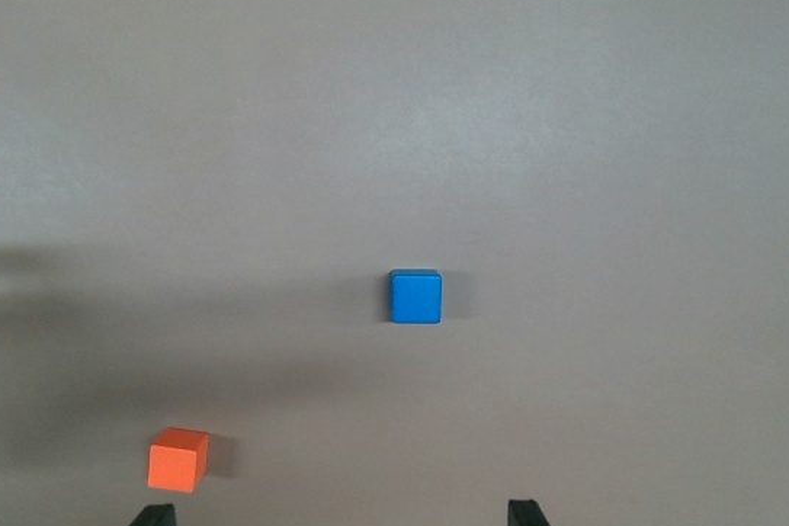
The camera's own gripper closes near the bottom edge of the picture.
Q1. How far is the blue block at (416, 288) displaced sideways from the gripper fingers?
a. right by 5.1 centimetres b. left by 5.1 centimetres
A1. a

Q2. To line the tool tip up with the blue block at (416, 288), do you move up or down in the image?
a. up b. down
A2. a

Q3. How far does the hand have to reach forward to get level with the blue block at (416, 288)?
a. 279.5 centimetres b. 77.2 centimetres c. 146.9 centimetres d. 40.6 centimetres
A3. d

